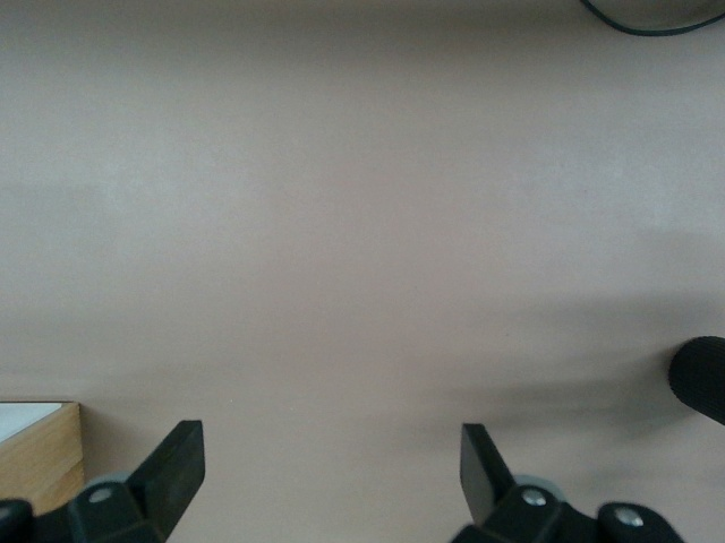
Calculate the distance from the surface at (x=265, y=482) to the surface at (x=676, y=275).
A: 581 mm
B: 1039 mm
A
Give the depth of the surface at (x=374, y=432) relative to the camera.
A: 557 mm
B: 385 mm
A
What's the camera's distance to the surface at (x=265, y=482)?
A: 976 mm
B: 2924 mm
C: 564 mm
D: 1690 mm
C
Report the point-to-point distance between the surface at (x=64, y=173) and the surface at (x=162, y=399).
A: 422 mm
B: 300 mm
B
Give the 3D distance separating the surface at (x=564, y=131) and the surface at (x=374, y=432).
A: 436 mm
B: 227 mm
A
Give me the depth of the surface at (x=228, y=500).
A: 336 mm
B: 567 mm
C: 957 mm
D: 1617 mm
B
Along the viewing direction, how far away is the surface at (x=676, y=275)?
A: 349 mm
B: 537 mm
B
